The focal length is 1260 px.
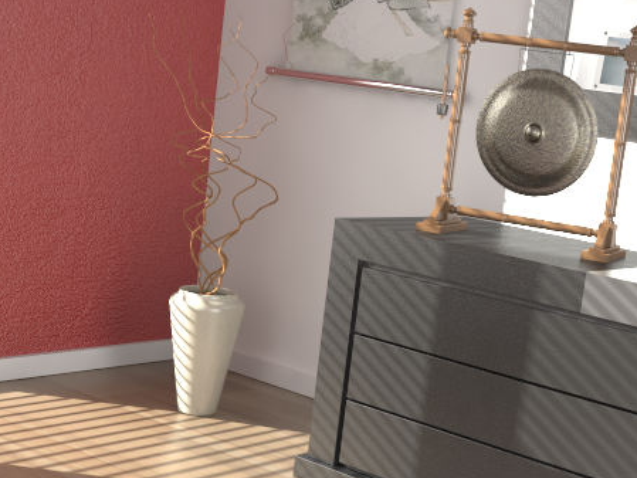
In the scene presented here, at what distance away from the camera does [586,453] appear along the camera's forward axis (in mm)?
2399

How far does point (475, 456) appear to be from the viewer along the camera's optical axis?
2.57 metres

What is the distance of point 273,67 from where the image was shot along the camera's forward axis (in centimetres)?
367

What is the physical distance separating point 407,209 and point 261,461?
82 centimetres

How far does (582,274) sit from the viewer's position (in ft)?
7.87

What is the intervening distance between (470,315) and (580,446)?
0.36 meters

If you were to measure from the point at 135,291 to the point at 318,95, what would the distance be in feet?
2.61

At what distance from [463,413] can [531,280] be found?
329 mm

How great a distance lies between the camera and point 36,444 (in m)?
2.94

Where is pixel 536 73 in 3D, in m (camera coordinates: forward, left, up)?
(2.71, -0.47, 0.36)

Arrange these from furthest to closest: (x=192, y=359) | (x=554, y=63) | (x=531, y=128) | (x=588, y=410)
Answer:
(x=192, y=359)
(x=554, y=63)
(x=531, y=128)
(x=588, y=410)

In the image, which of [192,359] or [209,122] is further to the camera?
[209,122]

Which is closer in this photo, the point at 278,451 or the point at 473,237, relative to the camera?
the point at 473,237

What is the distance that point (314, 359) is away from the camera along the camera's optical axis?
3624mm

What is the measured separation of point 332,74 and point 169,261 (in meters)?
0.78

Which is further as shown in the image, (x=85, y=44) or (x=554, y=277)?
(x=85, y=44)

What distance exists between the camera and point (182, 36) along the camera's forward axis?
373cm

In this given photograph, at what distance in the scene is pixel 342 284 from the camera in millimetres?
2807

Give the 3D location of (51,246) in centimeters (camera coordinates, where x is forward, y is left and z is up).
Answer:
(351, 72, -2)

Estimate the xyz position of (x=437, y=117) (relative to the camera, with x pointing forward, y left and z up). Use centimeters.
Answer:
(331, -32, 32)

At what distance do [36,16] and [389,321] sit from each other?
132 centimetres

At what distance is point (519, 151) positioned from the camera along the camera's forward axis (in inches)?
107

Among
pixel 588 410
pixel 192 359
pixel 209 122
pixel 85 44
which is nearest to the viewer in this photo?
pixel 588 410
